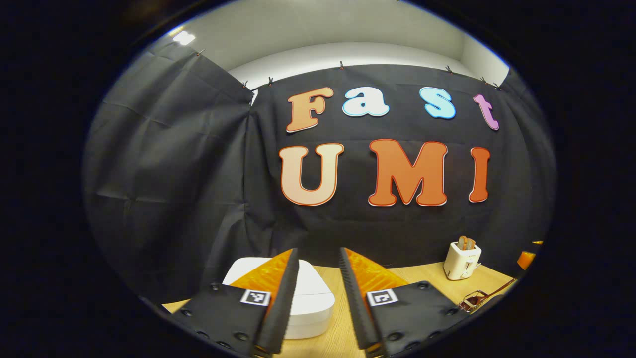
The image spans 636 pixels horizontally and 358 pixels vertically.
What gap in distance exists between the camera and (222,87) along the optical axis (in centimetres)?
75.2

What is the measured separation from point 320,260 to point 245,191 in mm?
610

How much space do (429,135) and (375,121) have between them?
0.259 meters

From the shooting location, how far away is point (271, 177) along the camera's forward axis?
0.849m

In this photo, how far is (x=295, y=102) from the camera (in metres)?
0.861

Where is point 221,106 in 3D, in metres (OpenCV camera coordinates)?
(-0.618, -0.548, 0.766)

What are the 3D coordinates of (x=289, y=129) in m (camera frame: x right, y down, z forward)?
(-0.155, -0.329, 0.820)

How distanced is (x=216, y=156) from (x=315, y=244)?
73.6 cm

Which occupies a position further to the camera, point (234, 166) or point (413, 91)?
point (234, 166)

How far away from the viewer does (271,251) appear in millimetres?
821

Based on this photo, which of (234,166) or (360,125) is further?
(234,166)

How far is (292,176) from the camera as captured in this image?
2.495 feet

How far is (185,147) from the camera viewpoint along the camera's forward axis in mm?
544

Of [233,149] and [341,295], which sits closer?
[341,295]

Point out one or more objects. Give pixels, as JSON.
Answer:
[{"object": "white rice cooker", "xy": [310, 293]}, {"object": "toaster", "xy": [462, 261]}]

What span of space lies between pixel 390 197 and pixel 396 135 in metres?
0.297

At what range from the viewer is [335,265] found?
69.3 cm

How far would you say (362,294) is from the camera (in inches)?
2.65
